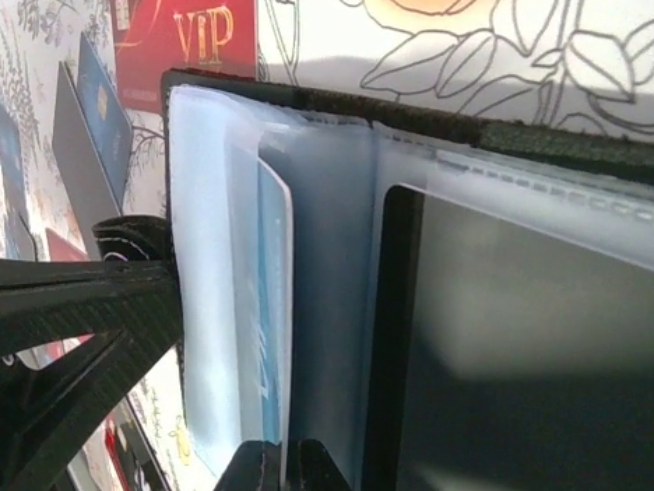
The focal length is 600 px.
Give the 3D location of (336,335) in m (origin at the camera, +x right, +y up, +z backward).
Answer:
(0.001, -0.016, -0.105)

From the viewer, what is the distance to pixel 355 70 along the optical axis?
94 millimetres

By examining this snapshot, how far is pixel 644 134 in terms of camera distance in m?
0.062

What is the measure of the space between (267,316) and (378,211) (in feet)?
0.099

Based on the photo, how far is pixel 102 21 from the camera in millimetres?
185

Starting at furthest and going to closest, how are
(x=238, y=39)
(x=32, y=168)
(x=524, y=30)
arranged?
(x=32, y=168)
(x=238, y=39)
(x=524, y=30)

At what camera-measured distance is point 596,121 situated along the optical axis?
0.065 m

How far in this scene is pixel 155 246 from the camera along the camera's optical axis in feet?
0.505

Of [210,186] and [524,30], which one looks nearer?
[524,30]

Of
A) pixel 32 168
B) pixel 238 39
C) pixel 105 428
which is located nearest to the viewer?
pixel 238 39

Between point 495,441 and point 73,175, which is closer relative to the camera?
point 495,441

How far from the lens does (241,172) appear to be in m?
0.115

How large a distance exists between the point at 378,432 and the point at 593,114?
0.220 ft

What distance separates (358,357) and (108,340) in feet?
0.240

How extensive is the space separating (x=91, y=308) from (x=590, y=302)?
10.6cm

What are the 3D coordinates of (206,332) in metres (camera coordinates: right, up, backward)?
(-0.028, -0.020, -0.138)

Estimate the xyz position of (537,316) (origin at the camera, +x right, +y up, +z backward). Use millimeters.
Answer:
(26, -9, -75)

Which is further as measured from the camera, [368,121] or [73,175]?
[73,175]

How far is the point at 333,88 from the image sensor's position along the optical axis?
0.326ft

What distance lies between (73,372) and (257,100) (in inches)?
3.46

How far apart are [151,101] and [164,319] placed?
62mm

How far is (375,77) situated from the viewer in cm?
9.1

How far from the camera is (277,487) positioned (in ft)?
0.254
